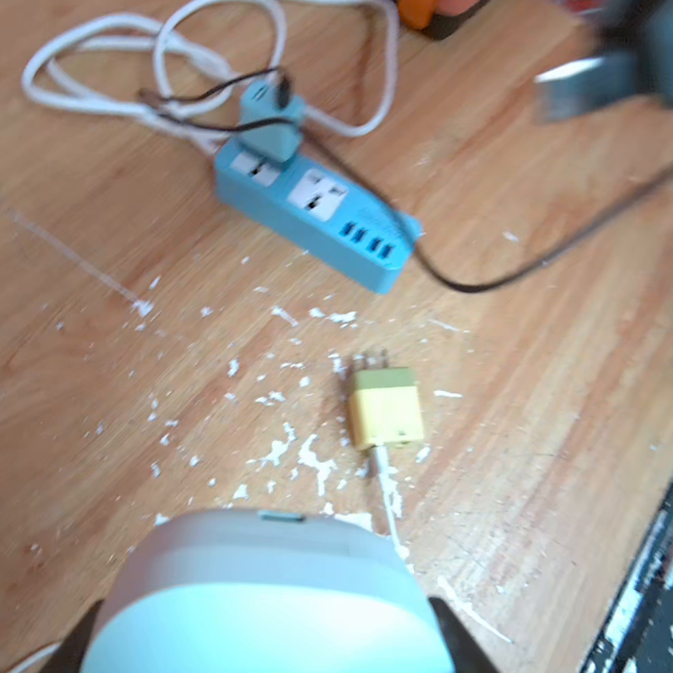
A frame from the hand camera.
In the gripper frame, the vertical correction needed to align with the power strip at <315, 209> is 1 in up.
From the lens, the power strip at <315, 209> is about 13 in away.
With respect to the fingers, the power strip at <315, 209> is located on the right.
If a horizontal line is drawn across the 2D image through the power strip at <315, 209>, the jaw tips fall below it.
